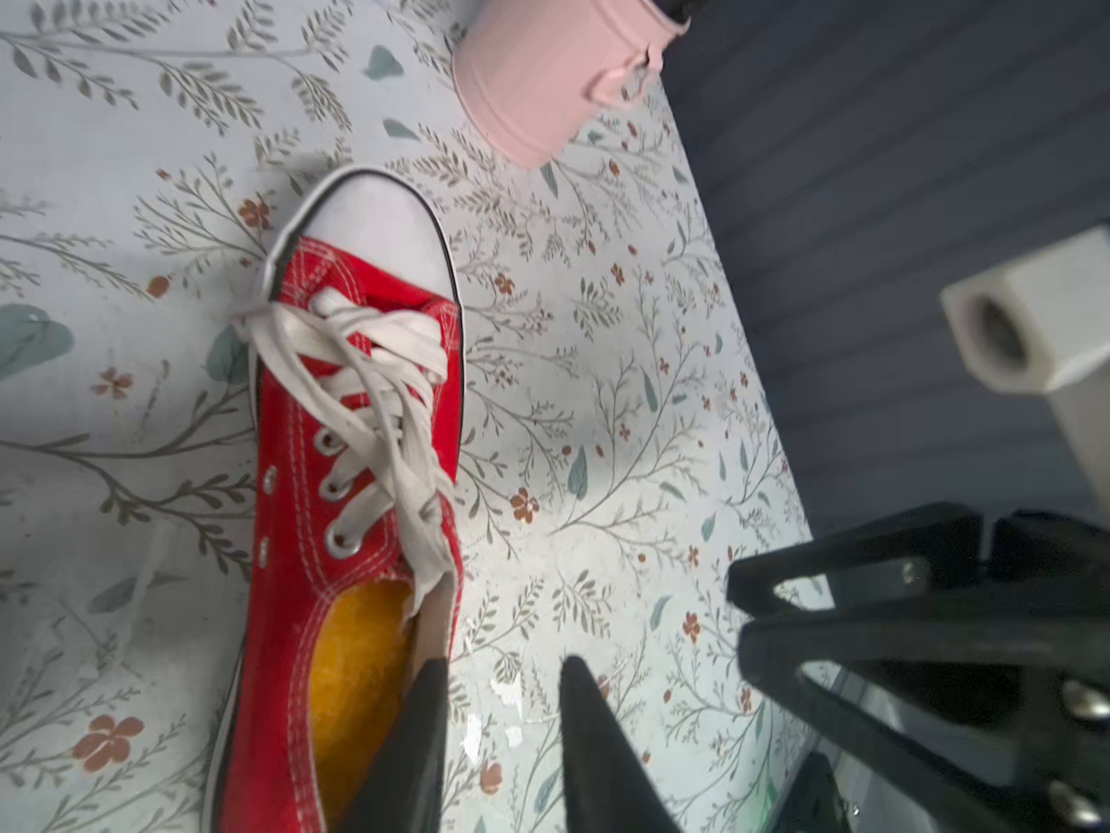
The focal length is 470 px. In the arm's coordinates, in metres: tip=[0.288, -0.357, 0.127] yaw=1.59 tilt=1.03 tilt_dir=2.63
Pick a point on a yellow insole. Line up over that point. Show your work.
Yellow insole: at (341, 695)
Where the gripper would land: (372, 659)
Error right in the image ≈ -0.007 m
Error up in the image ≈ -0.008 m
Image right, in the arm's axes = (cos(yaw), sin(yaw)) = (cos(1.59), sin(1.59)) = (-0.019, 1.000)
Image up, in the arm's axes = (-sin(yaw), cos(yaw)) = (-1.000, -0.019)
Move = error right * image right + error up * image up = -0.007 * (-0.019, 1.000) + (-0.008) * (-1.000, -0.019) = (0.008, -0.007) m
Goal = tip + move = (0.288, -0.357) + (0.008, -0.007) = (0.296, -0.364) m
Length of the move = sqrt(0.008^2 + (-0.007)^2) = 0.011 m
Lined up to begin with (within 0.02 m)? 0.011 < 0.02, so yes
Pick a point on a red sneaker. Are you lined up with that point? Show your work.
Red sneaker: at (350, 327)
Where the gripper would land: (372, 659)
Error right in the image ≈ -0.020 m
Error up in the image ≈ 0.091 m
Image right, in the arm's axes = (cos(yaw), sin(yaw)) = (cos(1.59), sin(1.59)) = (-0.019, 1.000)
Image up, in the arm's axes = (-sin(yaw), cos(yaw)) = (-1.000, -0.019)
Move = error right * image right + error up * image up = -0.020 * (-0.019, 1.000) + 0.091 * (-1.000, -0.019) = (-0.091, -0.022) m
Goal = tip + move = (0.288, -0.357) + (-0.091, -0.022) = (0.197, -0.379) m
Length of the move = sqrt((-0.091)^2 + (-0.022)^2) = 0.094 m
Lined up (within 0.02 m)? 0.094 >= 0.02, so no
